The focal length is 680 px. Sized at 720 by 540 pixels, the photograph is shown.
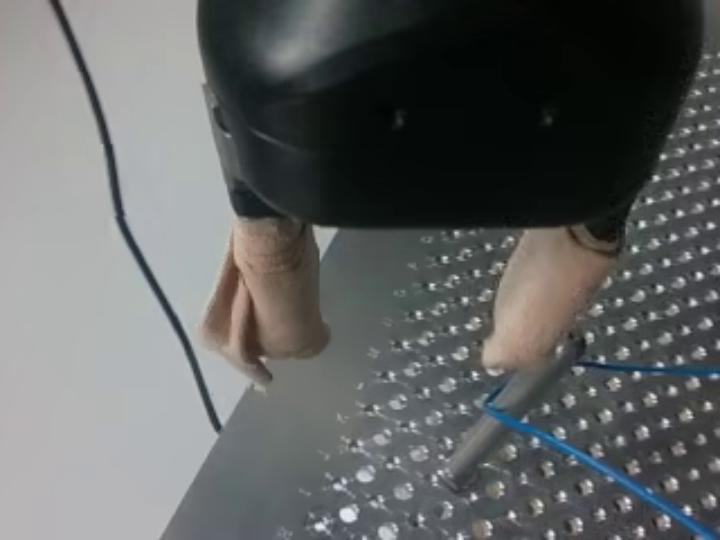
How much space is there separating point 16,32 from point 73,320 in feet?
0.730

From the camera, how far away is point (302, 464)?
0.328 metres

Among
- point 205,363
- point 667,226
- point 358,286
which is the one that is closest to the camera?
point 205,363

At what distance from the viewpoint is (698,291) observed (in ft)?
1.303

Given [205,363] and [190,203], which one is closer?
[205,363]

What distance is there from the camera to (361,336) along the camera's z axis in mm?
364

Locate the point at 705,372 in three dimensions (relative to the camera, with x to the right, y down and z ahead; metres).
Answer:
(0.188, 0.056, 0.368)

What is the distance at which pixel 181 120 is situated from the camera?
0.434 metres

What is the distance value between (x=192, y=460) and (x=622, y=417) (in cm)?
21.9

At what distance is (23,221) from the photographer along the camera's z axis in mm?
386

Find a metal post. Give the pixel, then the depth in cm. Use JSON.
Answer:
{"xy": [487, 437], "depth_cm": 27.0}

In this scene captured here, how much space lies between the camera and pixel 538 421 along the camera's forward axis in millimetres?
349

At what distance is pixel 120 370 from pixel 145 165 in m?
0.132

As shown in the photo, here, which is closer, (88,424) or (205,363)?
(88,424)

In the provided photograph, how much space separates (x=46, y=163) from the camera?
0.408m

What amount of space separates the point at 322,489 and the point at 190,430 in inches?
2.79

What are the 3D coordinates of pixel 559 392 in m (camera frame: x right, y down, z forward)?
(0.105, 0.065, 0.358)

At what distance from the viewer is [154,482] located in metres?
0.319
